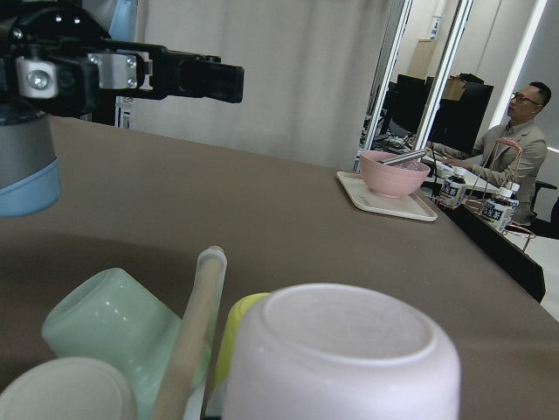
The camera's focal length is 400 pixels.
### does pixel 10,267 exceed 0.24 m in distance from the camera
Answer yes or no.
yes

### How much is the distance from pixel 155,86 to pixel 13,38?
roughly 0.083 m

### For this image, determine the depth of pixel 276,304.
roughly 0.094 m

